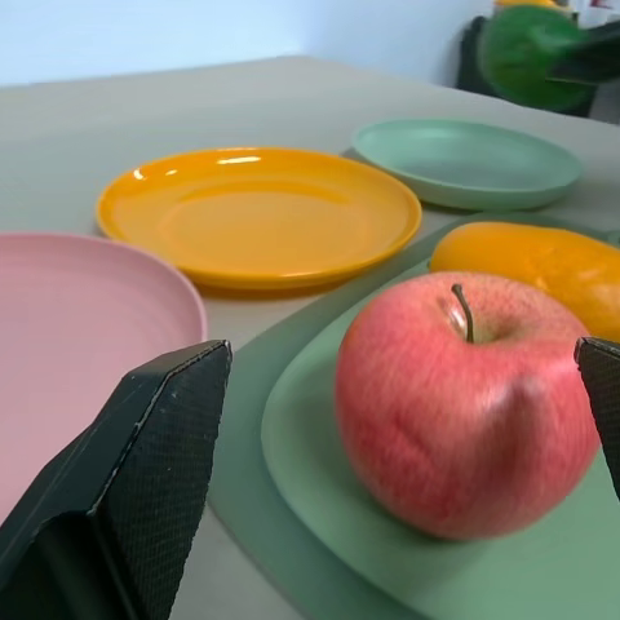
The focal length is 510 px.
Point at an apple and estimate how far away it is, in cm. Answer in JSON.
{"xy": [469, 401], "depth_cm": 11.3}
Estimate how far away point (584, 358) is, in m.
0.10
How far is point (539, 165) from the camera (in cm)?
42.8
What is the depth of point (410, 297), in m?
0.14
